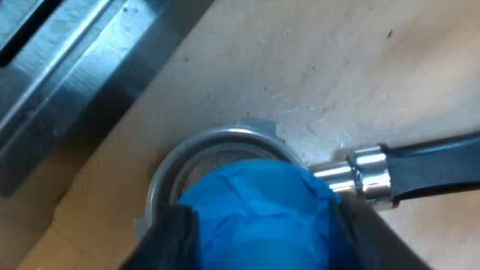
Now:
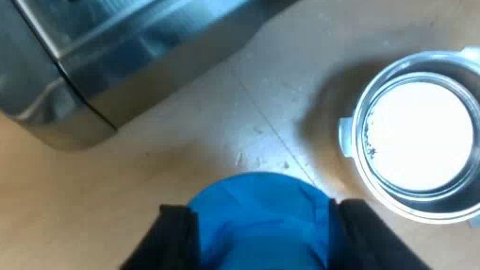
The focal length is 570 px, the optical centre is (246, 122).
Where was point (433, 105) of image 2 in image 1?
hidden
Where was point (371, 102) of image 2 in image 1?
hidden
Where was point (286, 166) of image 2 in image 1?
out of view
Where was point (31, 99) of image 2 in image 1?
out of view
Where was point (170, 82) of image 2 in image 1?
out of view
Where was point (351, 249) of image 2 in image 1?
on the gripper
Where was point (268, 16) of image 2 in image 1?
[58, 192]
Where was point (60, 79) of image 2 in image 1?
out of view
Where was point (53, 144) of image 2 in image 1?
out of view
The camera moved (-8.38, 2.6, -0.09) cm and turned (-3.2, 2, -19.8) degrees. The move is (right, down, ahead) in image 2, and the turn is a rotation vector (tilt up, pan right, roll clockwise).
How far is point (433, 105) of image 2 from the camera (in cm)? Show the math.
Same point in image 1: hidden, so can't triangulate
Depth by eye ≈ 21.8 cm
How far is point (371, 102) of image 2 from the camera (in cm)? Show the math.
Same point in image 1: hidden, so can't triangulate
Depth by eye ≈ 20.9 cm
